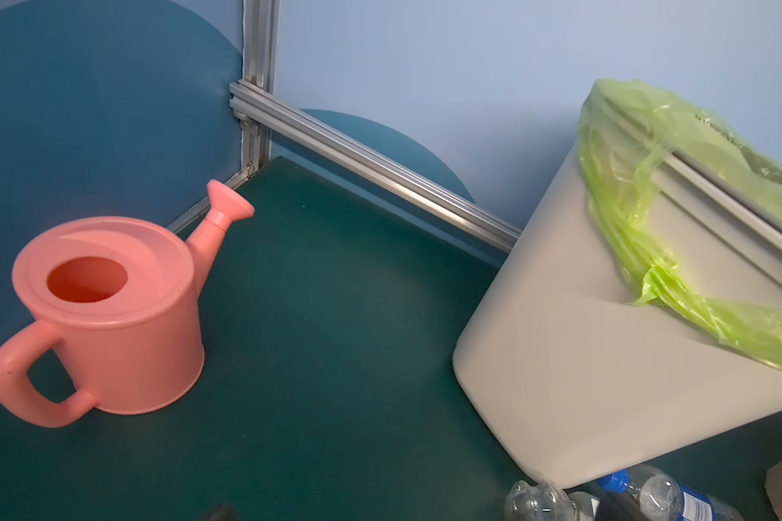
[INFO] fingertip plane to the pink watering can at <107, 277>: 17 centimeters
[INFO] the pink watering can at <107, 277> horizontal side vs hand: Left
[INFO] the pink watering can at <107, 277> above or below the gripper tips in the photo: Above
